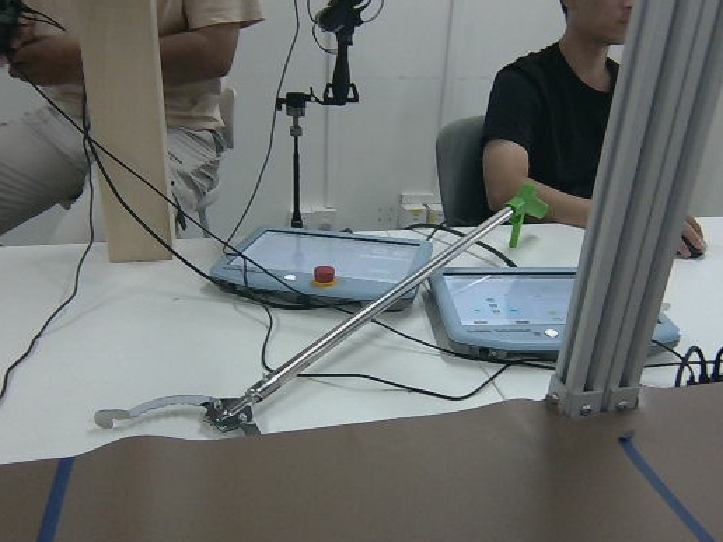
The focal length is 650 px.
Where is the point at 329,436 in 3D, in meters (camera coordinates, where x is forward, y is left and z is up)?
(0.473, 0.023, -0.121)

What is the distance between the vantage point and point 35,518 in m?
0.40

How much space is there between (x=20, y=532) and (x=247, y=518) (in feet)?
0.43

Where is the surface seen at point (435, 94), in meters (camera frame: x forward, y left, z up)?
(2.211, -0.249, 0.595)

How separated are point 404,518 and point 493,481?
7.2cm

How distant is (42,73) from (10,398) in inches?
28.29

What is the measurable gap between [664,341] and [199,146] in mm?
944

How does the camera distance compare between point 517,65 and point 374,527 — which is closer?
point 374,527

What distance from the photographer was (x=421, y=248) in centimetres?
99.2

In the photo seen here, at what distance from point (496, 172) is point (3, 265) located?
2.894 ft

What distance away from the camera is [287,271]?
35.85 inches

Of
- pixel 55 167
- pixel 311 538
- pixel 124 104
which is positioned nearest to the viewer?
pixel 311 538

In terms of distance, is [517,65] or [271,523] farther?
[517,65]

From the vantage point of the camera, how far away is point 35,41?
1.15 metres

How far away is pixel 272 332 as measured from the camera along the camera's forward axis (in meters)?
0.81

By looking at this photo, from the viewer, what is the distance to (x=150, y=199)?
0.96 m

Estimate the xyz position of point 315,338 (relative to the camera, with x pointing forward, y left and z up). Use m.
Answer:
(0.803, 0.056, -0.083)

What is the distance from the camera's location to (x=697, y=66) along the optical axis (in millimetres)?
391

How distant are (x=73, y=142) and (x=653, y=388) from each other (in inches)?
46.48

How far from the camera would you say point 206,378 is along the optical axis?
716mm

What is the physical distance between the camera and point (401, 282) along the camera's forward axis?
32.65 inches

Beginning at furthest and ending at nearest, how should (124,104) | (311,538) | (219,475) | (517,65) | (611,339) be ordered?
(517,65), (124,104), (611,339), (219,475), (311,538)

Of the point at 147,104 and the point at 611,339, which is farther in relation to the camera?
the point at 147,104
